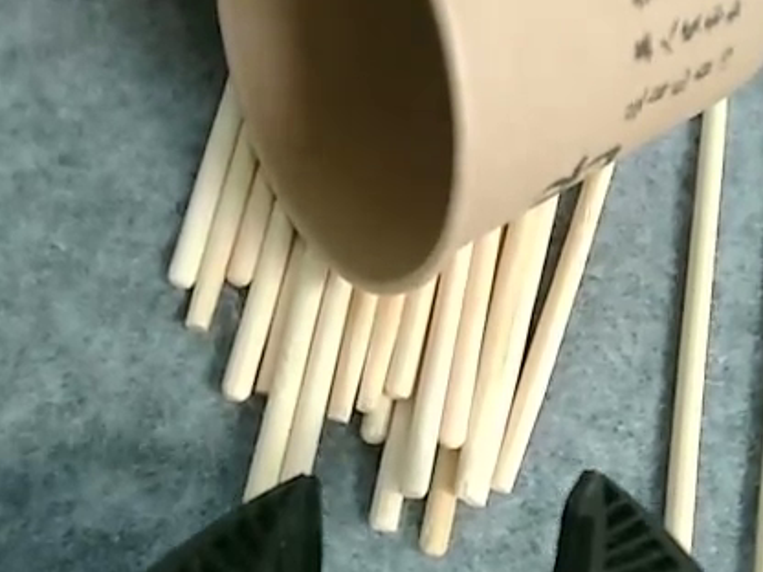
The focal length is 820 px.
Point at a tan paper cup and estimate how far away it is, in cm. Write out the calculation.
Position in the image: (391, 107)
Opposite edges: (239, 95), (721, 95)
Size in the image = 721 - 239 = 482 px
Real size ≈ 9.6 cm
Distance = focal length * real size / size in the image = 820 * 9.6 / 482 = 16.3 cm
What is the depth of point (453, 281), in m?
0.174
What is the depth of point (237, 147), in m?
0.177
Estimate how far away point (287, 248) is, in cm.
17.2
